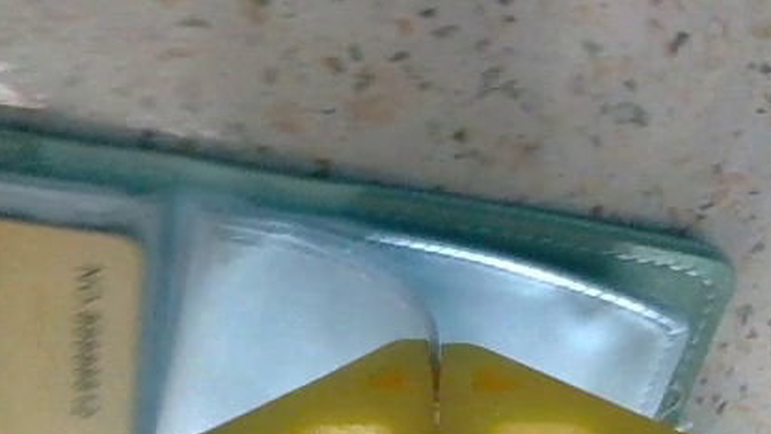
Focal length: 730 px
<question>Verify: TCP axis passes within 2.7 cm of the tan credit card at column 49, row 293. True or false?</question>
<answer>False.</answer>
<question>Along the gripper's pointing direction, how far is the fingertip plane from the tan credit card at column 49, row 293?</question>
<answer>0.005 m.</answer>
